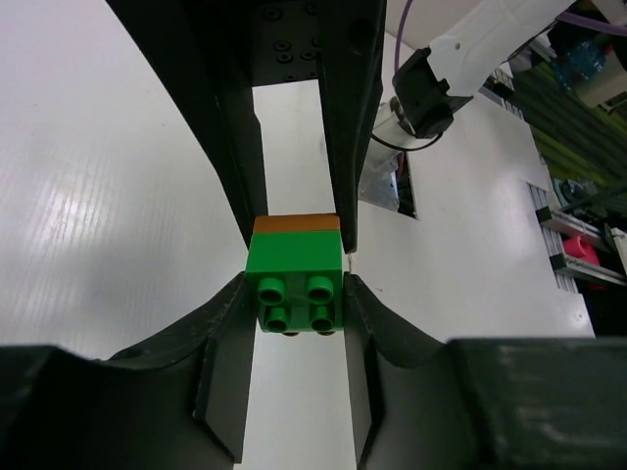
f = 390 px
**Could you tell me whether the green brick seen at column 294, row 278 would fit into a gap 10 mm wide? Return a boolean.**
false

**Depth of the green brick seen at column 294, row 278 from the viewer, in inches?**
Around 5.0 in.

